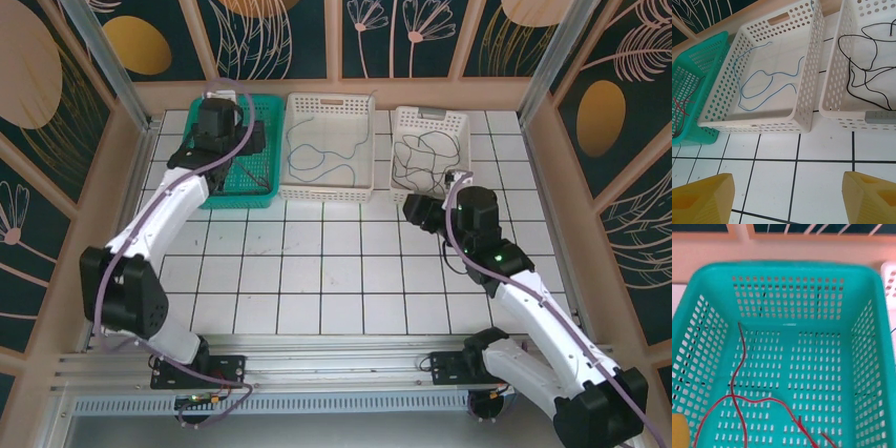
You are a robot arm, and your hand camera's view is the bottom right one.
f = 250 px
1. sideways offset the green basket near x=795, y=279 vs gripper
0.019 m left
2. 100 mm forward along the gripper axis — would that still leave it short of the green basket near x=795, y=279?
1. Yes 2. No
1.
